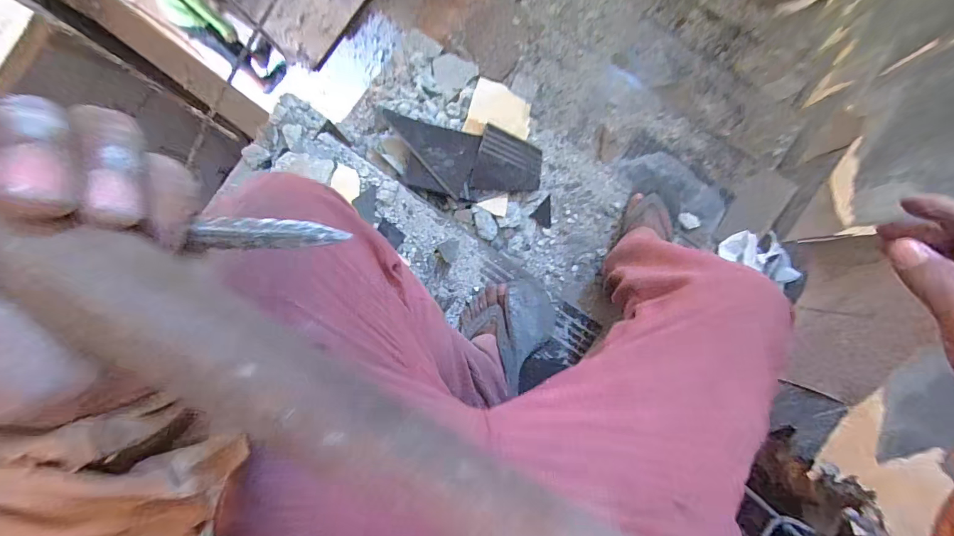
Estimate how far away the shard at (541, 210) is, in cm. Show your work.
Endpoints: (549, 195), (548, 228)
Actual size ≈ 6.9 cm
Size in pixels = √((549 − 548)² + (228 − 195)²) = 33 px
Focal length ≈ 410 px
Depth = focal length × actual size / size in pixels = 410 × 6.9 / 33 = 85.7 cm
